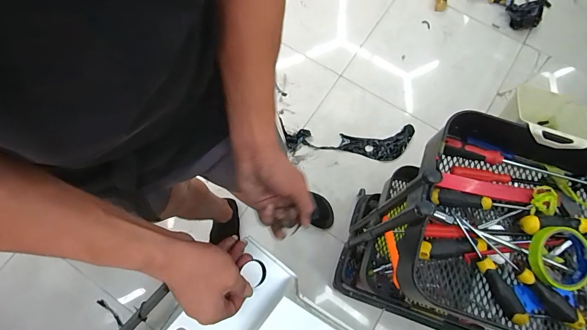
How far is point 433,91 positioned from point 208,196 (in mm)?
1175

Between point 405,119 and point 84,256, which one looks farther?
point 405,119

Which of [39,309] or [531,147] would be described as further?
[39,309]

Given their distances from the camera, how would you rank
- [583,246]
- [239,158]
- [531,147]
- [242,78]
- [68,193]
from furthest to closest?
[531,147]
[583,246]
[239,158]
[242,78]
[68,193]

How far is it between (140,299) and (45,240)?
1.052m

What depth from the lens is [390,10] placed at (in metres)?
1.605

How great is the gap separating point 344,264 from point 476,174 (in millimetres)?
614

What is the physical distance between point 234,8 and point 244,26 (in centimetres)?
1.9

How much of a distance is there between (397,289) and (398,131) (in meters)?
0.746

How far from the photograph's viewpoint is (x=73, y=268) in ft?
4.187

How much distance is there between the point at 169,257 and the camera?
318 mm

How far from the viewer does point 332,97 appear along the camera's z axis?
4.575ft

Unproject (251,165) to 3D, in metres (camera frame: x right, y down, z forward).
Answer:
(-0.052, 0.001, 0.412)

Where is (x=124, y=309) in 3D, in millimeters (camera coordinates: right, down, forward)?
(-584, 498, 1144)

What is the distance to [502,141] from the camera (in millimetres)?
572

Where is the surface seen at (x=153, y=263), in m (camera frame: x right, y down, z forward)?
(-0.133, 0.093, 0.313)

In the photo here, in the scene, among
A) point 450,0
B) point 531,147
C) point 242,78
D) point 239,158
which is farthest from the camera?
point 450,0

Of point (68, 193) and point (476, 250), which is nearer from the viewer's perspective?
point (68, 193)

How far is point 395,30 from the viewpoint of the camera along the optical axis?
155.0 cm

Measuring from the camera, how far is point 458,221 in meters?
0.522

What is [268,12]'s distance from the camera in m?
0.342

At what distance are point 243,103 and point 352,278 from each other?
829 millimetres

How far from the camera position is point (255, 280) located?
1.381ft
